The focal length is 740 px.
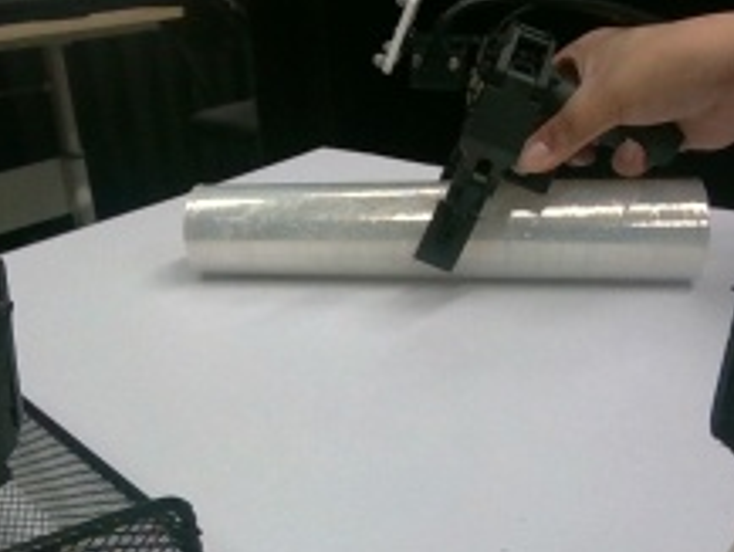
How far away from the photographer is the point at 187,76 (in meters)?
1.909

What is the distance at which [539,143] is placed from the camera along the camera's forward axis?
15.30 inches

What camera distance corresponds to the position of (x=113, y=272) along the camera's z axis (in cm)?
50.0

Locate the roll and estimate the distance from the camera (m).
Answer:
[292,225], 0.453 m

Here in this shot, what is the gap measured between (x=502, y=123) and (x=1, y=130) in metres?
1.606

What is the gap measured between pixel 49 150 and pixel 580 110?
163.9 centimetres

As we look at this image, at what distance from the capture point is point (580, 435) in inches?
12.44

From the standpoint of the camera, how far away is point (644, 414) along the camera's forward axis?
327 mm

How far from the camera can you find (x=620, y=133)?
409 millimetres

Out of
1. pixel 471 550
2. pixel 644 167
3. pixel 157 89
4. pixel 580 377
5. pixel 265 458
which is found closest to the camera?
pixel 471 550

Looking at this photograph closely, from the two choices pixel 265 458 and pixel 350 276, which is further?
pixel 350 276

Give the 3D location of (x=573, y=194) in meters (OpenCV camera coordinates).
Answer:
(0.119, -0.047, 0.439)

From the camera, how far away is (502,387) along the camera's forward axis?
0.350 metres

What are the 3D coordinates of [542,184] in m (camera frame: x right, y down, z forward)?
(0.100, -0.053, 0.433)

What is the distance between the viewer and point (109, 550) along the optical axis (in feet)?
0.550

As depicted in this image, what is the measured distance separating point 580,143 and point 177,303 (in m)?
0.249

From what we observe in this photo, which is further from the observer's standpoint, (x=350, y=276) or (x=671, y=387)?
(x=350, y=276)

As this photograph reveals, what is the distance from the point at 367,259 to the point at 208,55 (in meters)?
1.590
